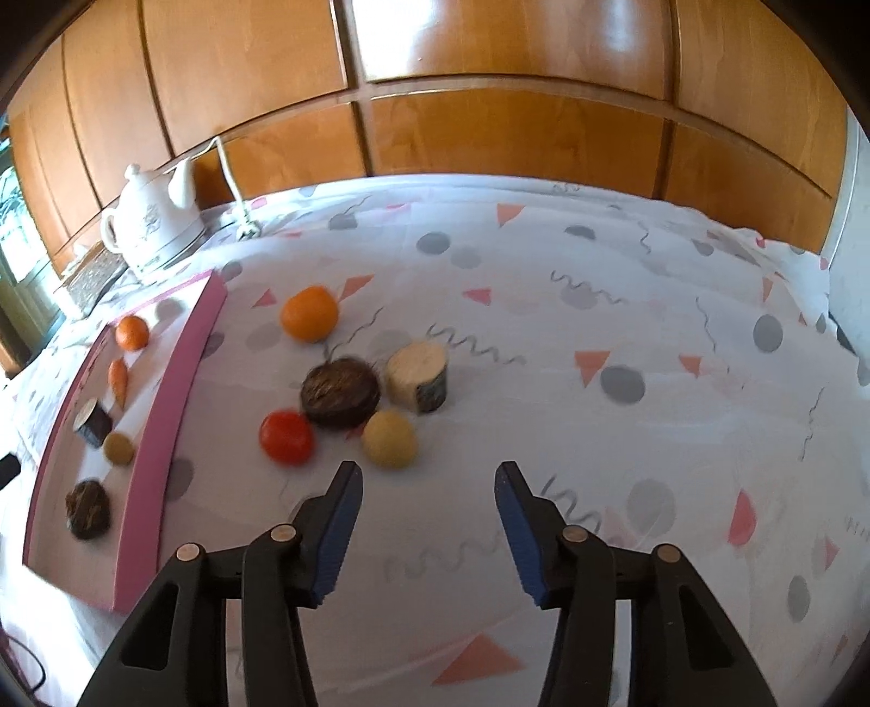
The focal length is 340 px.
Q1. Must the tray near (x=163, y=436) go left or right to be in the horizontal centre of the picture?
A1. Right

Q2. Answer right or left: where is the tray near (x=163, y=436) relative to the yellow fruit near (x=390, y=438) in the photo?
A2. Left

Q3. Suppose the fingers open to 4 cm. Is the yellow fruit near (x=390, y=438) narrow enough to slip between them? Reply YES or NO.
A3. YES

